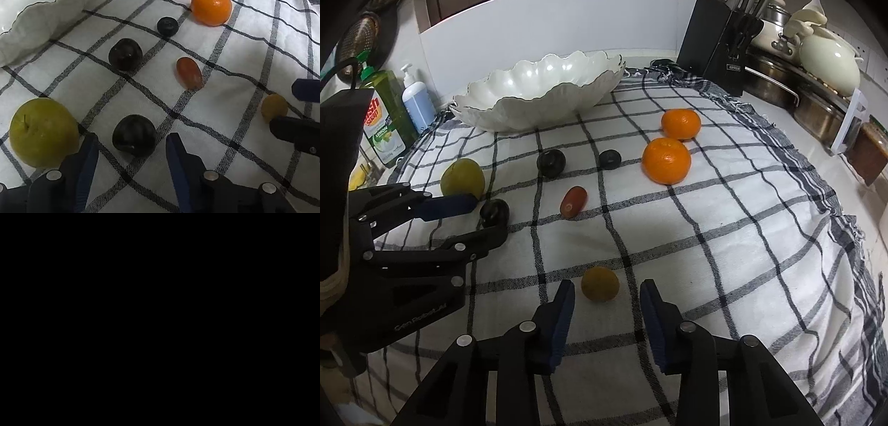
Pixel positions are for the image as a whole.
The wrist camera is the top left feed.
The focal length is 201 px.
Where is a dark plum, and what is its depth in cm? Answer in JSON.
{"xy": [134, 136], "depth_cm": 11.9}
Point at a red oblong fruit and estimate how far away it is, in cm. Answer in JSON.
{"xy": [189, 72], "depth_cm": 15.1}
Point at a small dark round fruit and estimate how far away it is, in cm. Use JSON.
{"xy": [168, 26], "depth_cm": 18.8}
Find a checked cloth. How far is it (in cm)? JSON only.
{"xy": [248, 61], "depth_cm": 16.3}
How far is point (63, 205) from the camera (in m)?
0.063
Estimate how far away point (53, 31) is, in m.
0.193
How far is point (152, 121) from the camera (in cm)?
14.5
